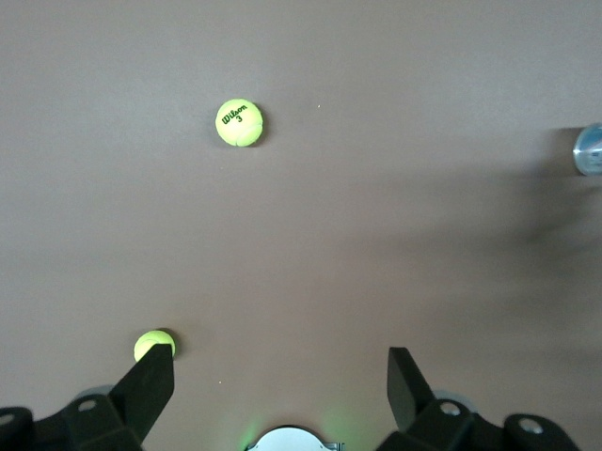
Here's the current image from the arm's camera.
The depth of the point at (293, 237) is 0.618 metres.
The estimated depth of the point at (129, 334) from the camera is 0.668 metres.
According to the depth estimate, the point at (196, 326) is 0.662 metres from the camera.
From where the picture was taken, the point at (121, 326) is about 0.665 metres away.
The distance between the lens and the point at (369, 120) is 0.570 metres.
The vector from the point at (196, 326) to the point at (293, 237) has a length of 0.247 metres.
